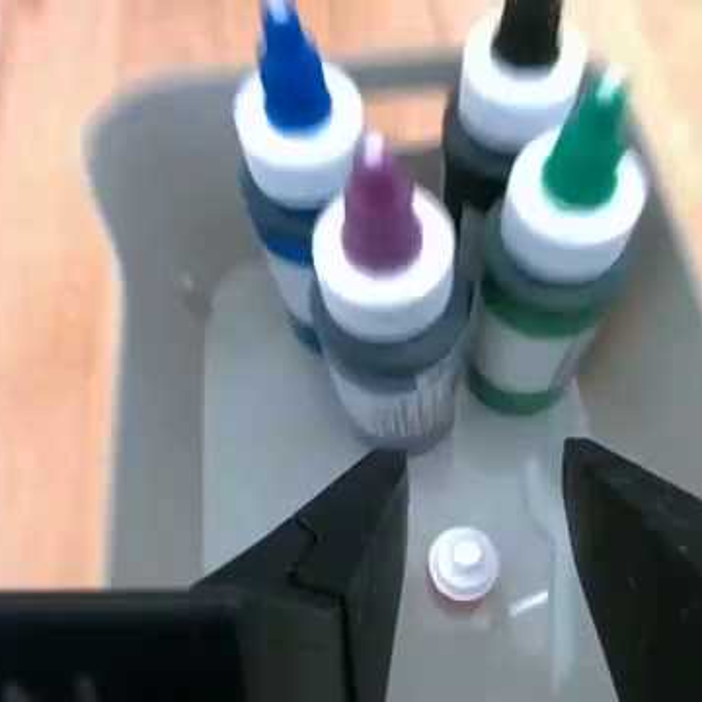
> How far is the small white-capped bottle from me, looking through this camera? Use cm. Number only.
17.7
> How wide is the small white-capped bottle from the gripper's point of view? Use cm. Number only.
2.0
